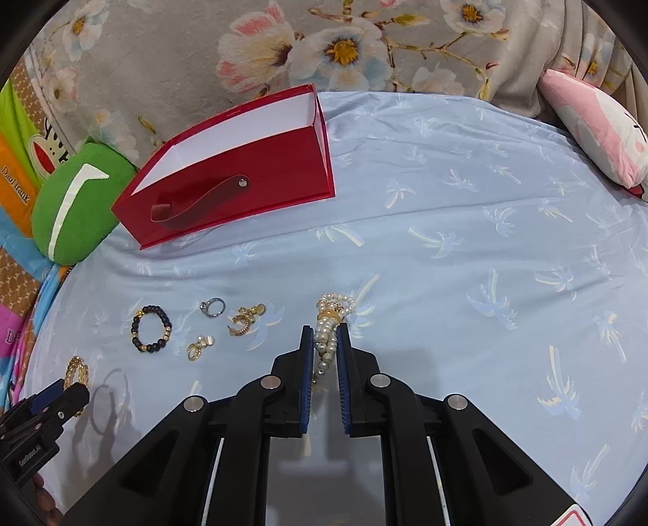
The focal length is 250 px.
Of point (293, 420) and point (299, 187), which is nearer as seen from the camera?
point (293, 420)

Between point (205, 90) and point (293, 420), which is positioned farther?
point (205, 90)

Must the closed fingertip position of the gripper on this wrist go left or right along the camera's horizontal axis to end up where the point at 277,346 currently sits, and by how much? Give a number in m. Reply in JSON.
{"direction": "left", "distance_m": 0.035}

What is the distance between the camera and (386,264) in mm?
202

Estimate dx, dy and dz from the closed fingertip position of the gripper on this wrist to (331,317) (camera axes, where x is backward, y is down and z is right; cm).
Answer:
(-1.1, -1.1, 0.2)

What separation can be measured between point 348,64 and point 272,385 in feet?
1.825

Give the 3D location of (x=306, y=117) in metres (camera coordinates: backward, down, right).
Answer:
(-0.416, -0.296, -0.037)

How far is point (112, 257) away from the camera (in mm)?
342

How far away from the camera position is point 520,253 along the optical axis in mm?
176

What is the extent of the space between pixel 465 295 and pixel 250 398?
16.1cm

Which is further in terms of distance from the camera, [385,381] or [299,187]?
[299,187]

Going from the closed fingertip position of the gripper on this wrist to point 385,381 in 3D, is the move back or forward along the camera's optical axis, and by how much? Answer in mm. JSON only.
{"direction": "back", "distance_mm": 52}

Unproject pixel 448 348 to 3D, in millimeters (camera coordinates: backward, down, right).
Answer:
(-144, 50, 80)

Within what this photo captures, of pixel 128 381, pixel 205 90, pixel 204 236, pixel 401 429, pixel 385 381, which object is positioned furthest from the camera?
pixel 205 90

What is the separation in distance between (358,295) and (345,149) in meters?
0.277

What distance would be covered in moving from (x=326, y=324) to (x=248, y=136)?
45.4 cm

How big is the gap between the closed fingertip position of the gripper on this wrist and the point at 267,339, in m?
0.068

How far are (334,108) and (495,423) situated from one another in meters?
0.517

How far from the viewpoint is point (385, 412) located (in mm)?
67

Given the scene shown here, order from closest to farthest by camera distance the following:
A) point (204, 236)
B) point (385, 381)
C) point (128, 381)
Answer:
point (385, 381), point (128, 381), point (204, 236)

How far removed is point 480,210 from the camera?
0.222 m

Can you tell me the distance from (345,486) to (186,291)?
8.88 inches

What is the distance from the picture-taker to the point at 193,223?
0.274 m

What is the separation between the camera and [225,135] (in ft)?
1.398

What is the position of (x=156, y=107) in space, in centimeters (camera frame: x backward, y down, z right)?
(-38.3, -37.8, -38.6)

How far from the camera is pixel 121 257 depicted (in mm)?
328

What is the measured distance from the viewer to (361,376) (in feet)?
0.273
